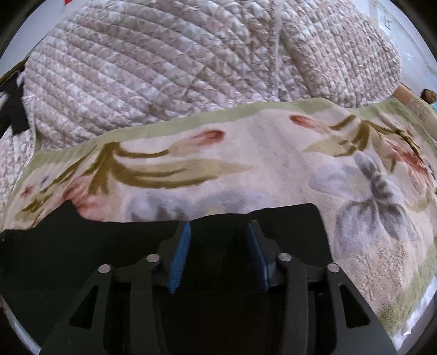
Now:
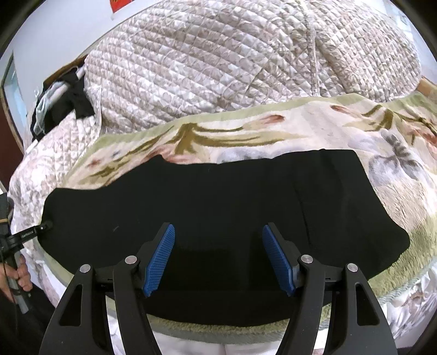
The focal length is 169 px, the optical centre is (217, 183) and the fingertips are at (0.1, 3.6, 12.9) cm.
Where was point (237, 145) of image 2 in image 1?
[152, 186]
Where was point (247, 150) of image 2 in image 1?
[163, 196]
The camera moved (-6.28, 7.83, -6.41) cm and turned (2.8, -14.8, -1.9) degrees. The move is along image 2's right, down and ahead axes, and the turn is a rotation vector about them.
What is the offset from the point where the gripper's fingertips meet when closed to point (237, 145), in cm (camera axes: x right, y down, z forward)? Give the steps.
Same point in image 1: (152, 186)
Lens distortion: small
With the camera's turn undone = (152, 186) rotated by (-2.8, 14.8, 1.9) degrees = (198, 193)
Shift in y = 193 - 145 = 48 px
Pixels from centre = 193 - 183 = 10 px
Depth = (focal length * move down - pixels from centre * move ahead) / shift = (169 * 7.83 - 10 * (-6.41)) / 48 = (1323.27 - (-64.1)) / 48 = 1387.37 / 48 = 28.9 cm
Right of the camera = (x - centre x) * depth / focal length = (237 - 217) * 28.9 / 169 = 3.4 cm
Down from the camera = (y - centre y) * depth / focal length = (145 - 183) * 28.9 / 169 = -6.5 cm
From the fingertips = (right, down, depth) - fingertips = (3.4, -6.5, 28.9) - (0.1, 3.6, 12.9) = (3.3, -10.1, 16.0) cm
If I closed now, would that point be between the fingertips? no
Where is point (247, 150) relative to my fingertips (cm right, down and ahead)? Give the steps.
Same point in image 1: (163, 196)
Lens distortion: small
With the camera's turn undone = (163, 196) rotated by (-2.8, 14.8, 1.9) degrees = (208, 203)
Shift in y = 203 - 150 = 53 px
Pixels from centre = 203 - 183 = 20 px
Depth = (focal length * move down - pixels from centre * move ahead) / shift = (169 * 7.83 - 20 * (-6.41)) / 53 = (1323.27 - (-128.2)) / 53 = 1451.47 / 53 = 27.4 cm
Right of the camera = (x - centre x) * depth / focal length = (247 - 217) * 27.4 / 169 = 4.9 cm
Down from the camera = (y - centre y) * depth / focal length = (150 - 183) * 27.4 / 169 = -5.4 cm
From the fingertips = (right, down, depth) - fingertips = (4.9, -5.4, 27.4) - (0.1, 3.6, 12.9) = (4.8, -9.0, 14.5) cm
If I closed now, would that point be between the fingertips? no
